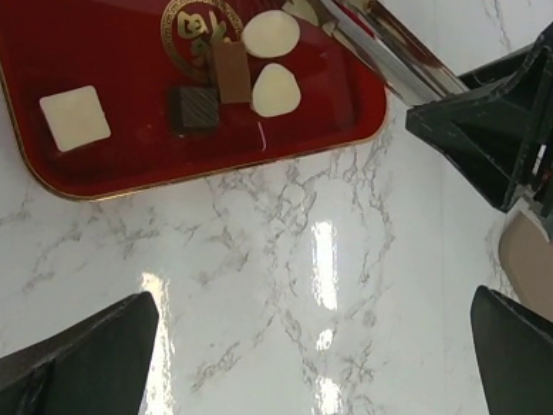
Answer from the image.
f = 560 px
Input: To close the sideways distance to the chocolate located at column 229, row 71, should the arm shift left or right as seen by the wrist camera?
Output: left
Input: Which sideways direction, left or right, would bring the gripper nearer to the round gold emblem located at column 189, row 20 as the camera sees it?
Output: left
